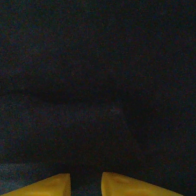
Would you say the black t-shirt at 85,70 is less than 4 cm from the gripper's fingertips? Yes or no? no
